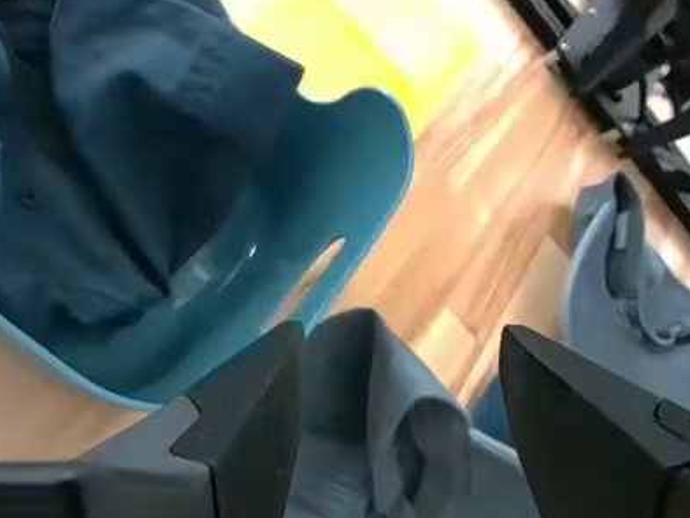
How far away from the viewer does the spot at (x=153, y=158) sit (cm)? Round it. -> 25 centimetres.
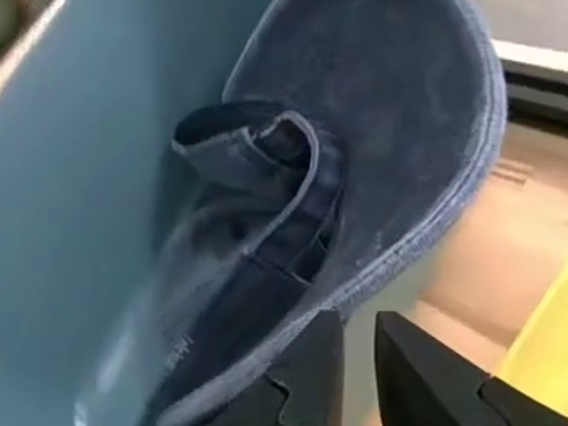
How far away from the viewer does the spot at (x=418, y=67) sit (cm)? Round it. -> 17 centimetres.
